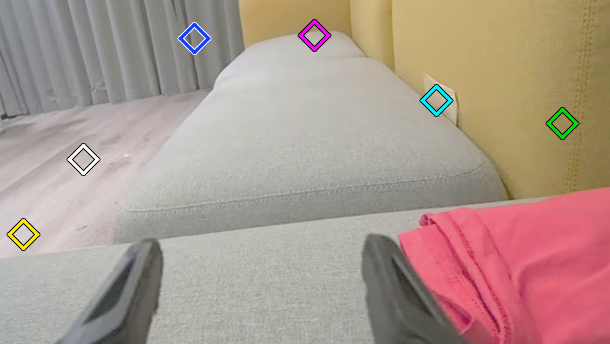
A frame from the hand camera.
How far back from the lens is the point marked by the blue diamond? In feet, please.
12.4

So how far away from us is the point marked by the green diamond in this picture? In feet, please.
2.0

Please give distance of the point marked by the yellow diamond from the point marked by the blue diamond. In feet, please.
8.4

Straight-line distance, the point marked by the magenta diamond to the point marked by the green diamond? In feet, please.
6.8

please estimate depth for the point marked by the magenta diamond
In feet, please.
8.4

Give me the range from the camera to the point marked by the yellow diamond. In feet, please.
5.0

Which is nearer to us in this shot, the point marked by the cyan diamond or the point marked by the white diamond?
point marked by the cyan diamond

